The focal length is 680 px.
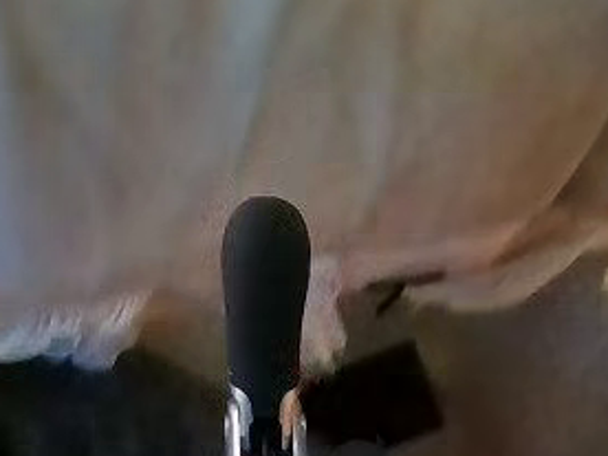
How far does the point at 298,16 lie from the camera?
0.162 meters

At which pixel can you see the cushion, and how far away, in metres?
(300, 56), 0.162 metres

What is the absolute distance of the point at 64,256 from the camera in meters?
0.145

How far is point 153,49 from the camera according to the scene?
146 millimetres

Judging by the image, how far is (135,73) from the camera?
14.4cm

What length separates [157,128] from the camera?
0.146 meters

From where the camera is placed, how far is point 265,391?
117 mm

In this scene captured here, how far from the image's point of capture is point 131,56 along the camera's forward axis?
144 mm

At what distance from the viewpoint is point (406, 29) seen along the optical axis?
17.7 centimetres
